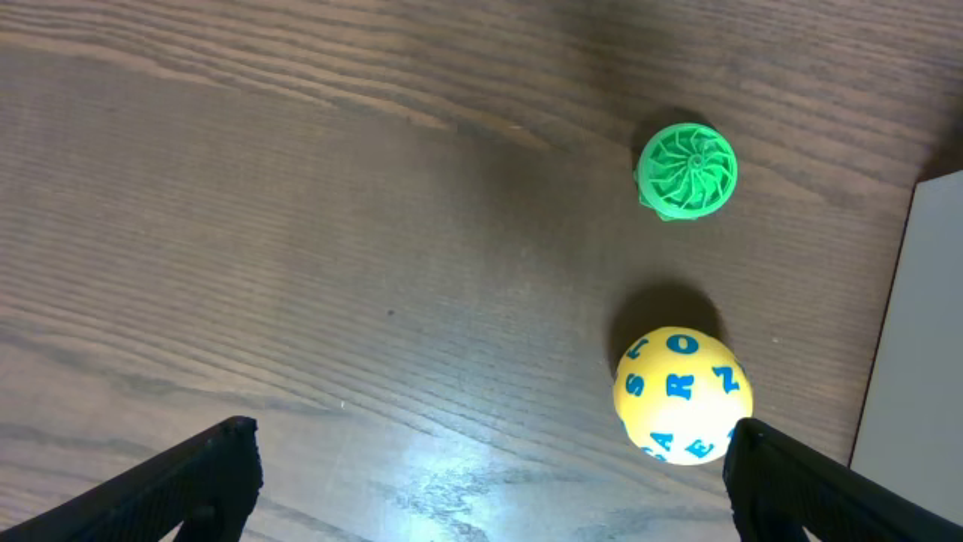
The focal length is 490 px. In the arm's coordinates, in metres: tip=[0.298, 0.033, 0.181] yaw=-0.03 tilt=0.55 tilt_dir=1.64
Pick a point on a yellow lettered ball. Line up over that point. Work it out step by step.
Yellow lettered ball: at (683, 390)
Where the gripper would land: (503, 359)
Offset right in the picture ≈ 0.082 m
Offset up in the picture ≈ -0.008 m
Picture right, in the arm's axes = (cos(yaw), sin(yaw)) = (cos(-0.03), sin(-0.03)) = (1.000, -0.030)
Picture up, in the arm's axes = (-sin(yaw), cos(yaw)) = (0.030, 1.000)
Move = offset right × picture right + offset up × picture up = 0.082 × (1.000, -0.030) + (-0.008) × (0.030, 1.000) = (0.082, -0.010) m
Goal = tip + move = (0.298, 0.033) + (0.082, -0.010) = (0.380, 0.023) m
Distance to move = √(0.082² + (-0.010)²) = 0.083 m
Lined up to begin with (within 0.02 m)? 0.083 ≥ 0.02, so no
